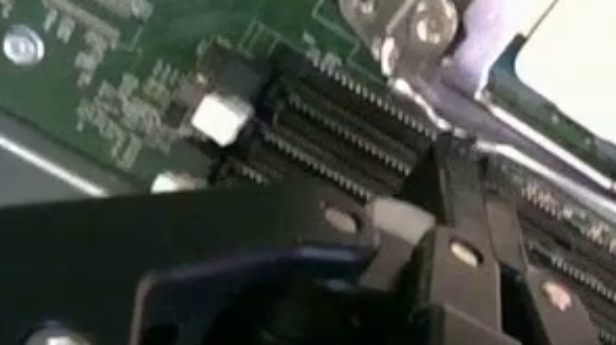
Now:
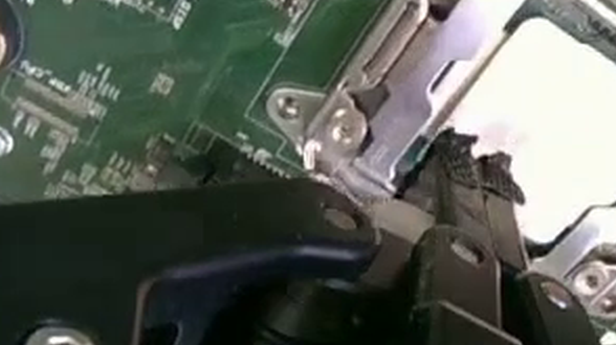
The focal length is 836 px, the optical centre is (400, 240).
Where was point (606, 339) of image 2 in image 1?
out of view
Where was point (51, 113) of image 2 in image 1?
[88, 13]
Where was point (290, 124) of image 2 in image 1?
[365, 23]
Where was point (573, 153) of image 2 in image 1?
out of view
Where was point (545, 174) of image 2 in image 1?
out of view
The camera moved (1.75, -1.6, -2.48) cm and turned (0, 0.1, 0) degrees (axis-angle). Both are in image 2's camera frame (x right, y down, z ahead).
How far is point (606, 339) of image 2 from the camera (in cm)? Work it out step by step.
In image 1: out of view, so can't triangulate
Depth: about 21.6 cm
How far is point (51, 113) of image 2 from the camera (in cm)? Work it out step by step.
In image 1: (88, 13)
Lens distortion: small
With the camera's turn undone = (88, 13) rotated by (0, -0.1, 0) degrees = (86, 13)
Disparity in y = 13 - 113 = -100 px
Pixels from centre = 13 - 240 = -227 px
Depth = (focal length * move down - pixels from centre * move ahead) / disparity = (836 * (-1.6) - (-227) * (-2.48)) / (-100) = (-1337.6 - 562.96) / (-100) = -1900.56 / (-100) = 19.0 cm
